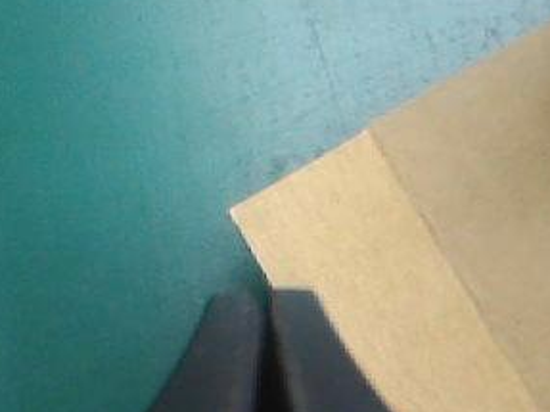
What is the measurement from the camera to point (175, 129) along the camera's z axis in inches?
15.28

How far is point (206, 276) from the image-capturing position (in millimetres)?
381

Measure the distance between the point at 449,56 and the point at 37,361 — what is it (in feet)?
0.685

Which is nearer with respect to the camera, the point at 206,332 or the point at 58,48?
the point at 206,332

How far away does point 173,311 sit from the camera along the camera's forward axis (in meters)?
0.379

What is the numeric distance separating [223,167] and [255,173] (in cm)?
1.4

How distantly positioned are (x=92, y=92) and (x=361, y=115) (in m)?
0.112

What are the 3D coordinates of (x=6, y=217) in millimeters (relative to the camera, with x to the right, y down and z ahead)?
(-108, 4, 381)

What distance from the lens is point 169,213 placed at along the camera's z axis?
1.257 feet

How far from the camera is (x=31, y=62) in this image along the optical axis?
391 mm

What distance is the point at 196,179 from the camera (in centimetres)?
38.6

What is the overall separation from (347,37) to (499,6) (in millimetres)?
67

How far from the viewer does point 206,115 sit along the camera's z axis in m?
0.390

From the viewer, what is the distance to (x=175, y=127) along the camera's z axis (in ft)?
1.274

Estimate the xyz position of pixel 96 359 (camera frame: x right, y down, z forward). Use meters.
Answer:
(-0.069, 0.059, 0.375)

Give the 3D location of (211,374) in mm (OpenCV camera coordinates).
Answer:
(-6, 16, 95)

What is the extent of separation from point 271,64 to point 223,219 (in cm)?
6.9

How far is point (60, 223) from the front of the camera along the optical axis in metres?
0.382

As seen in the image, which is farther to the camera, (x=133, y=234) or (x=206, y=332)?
(x=133, y=234)

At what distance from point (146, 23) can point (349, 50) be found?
0.285 ft
